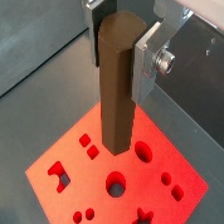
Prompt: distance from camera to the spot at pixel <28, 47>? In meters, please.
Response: Roughly 0.50 meters.

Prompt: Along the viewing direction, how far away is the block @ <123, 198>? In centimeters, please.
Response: Looks like 33 centimeters.

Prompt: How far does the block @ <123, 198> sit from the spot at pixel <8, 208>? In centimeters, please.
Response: Just about 23 centimeters.

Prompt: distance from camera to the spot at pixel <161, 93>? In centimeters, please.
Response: 48 centimeters or so.

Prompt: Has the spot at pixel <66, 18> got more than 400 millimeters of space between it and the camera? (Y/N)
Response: Y.

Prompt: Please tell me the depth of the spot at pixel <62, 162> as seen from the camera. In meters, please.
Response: The depth is 0.36 meters.

